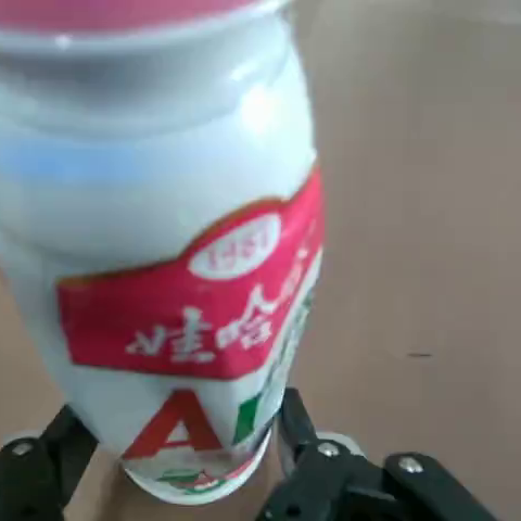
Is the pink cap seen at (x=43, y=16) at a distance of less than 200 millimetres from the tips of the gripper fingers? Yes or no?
Yes.
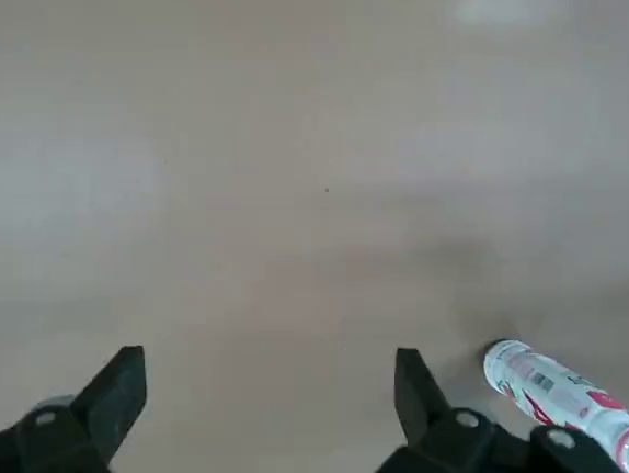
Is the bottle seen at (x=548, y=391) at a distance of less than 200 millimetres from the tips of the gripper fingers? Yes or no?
No.
